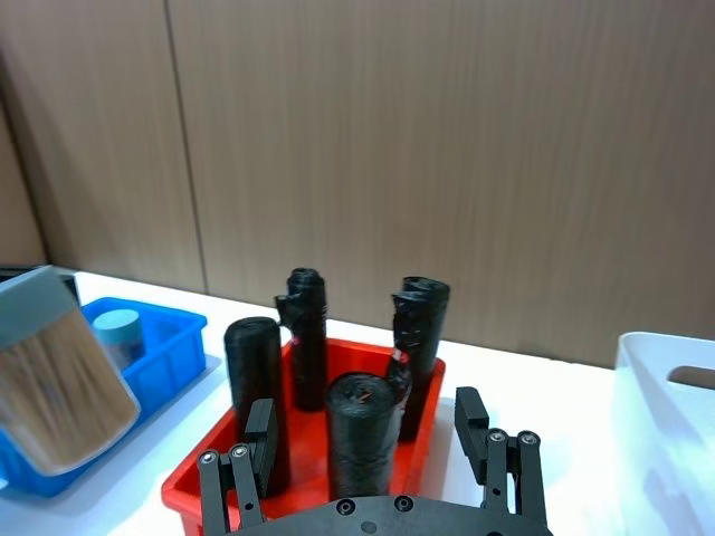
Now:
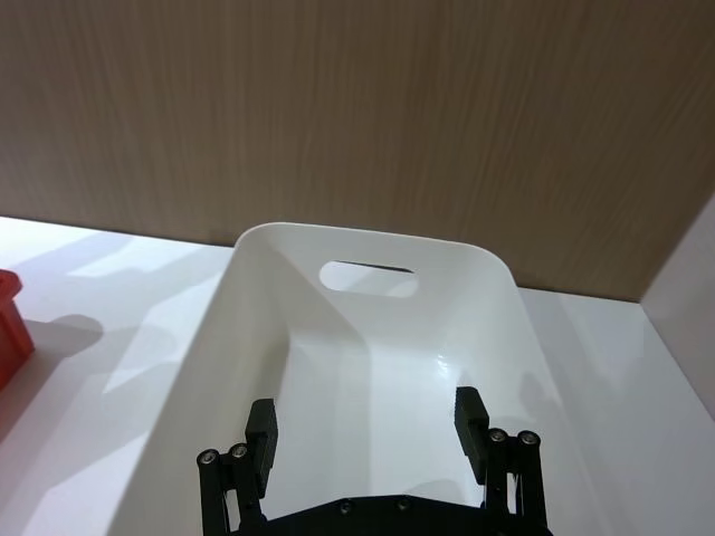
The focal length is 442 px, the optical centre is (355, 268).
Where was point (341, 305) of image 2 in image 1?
[683, 405]
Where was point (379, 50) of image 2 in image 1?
[700, 207]
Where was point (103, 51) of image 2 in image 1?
[475, 213]
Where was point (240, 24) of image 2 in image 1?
[585, 193]
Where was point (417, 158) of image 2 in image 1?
out of view
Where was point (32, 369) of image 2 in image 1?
[435, 431]
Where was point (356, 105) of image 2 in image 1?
[674, 246]
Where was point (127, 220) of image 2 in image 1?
[451, 330]
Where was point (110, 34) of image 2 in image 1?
[484, 203]
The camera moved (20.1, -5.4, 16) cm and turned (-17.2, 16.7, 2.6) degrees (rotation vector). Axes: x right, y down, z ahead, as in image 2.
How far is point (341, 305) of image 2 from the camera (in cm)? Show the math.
Match in image 1: (683, 405)
Lens distortion: small
Without the rotation = (683, 405) rotated by (17.2, -16.7, -2.6) degrees = (509, 248)
Shift in x = 509 − 341 = 168 px
Pixels from centre = 509 − 355 = 154 px
Depth = (focal length × move right − pixels from centre × move ahead) ÷ shift = (442 × 20.1 − 154 × 16) ÷ 168 = (8884.2 − 2464) ÷ 168 = 6420.2 ÷ 168 = 38.2 cm
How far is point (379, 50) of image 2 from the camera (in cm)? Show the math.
Match in image 1: (700, 207)
Lens distortion: small
Without the rotation = (700, 207) rotated by (17.2, -16.7, -2.6) degrees = (541, 71)
Shift in x = 541 − 379 = 162 px
Pixels from centre = 541 − 355 = 186 px
Depth = (focal length × move right − pixels from centre × move ahead) ÷ shift = (442 × 20.1 − 186 × 16) ÷ 162 = (8884.2 − 2976) ÷ 162 = 5908.2 ÷ 162 = 36.5 cm
